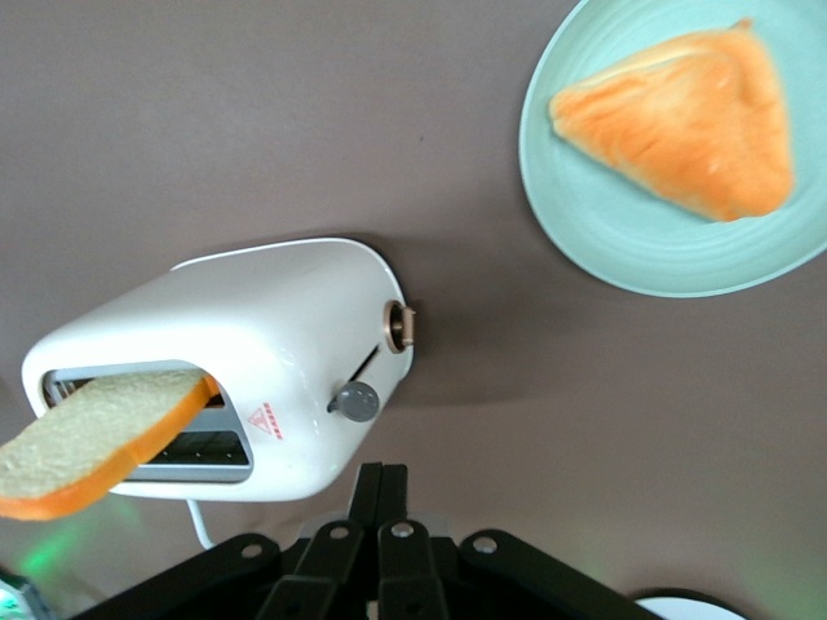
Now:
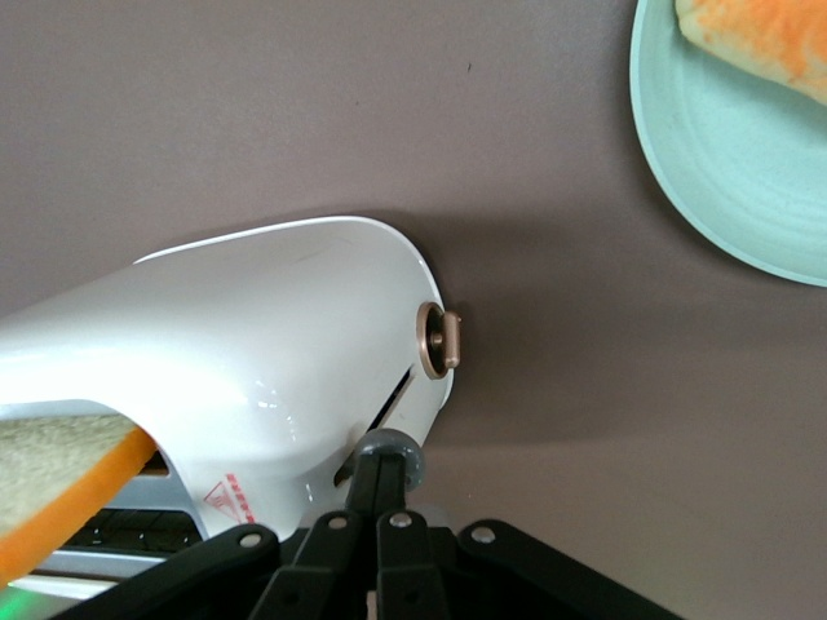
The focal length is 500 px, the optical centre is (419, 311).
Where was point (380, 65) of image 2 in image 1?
[359, 133]
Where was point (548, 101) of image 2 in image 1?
[474, 164]
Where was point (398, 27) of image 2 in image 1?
[372, 109]
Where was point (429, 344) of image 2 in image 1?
[392, 329]
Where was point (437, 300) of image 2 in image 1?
[399, 298]
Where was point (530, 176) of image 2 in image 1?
[463, 213]
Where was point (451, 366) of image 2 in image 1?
[408, 344]
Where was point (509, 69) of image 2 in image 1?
[448, 141]
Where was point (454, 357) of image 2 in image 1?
[409, 338]
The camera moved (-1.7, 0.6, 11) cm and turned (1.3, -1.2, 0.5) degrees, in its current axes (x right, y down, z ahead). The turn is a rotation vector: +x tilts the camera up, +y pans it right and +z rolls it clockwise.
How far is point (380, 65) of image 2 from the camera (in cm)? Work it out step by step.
Match in image 1: (359, 133)
Lens distortion: small
Corrected for the turn = (359, 133) rotated by (-1.3, 1.2, -0.5) degrees = (369, 147)
Parallax in y = 147 − 65 = 82 px
Pixels from centre = 147 − 311 = -164 px
Depth = (focal length × move down − pixels from centre × move ahead) / parallax = (500 × 0.6 − (-164) × 11) / 82 = (300 − (-1804)) / 82 = 2104 / 82 = 25.7 cm
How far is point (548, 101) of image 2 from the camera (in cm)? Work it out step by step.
Match in image 1: (474, 164)
Lens distortion: small
Corrected for the turn = (474, 164) rotated by (-1.3, 1.2, -0.5) degrees = (483, 175)
Parallax in y = 175 − 101 = 74 px
Pixels from centre = 175 − 311 = -136 px
Depth = (focal length × move down − pixels from centre × move ahead) / parallax = (500 × 0.6 − (-136) × 11) / 74 = (300 − (-1496)) / 74 = 1796 / 74 = 24.3 cm
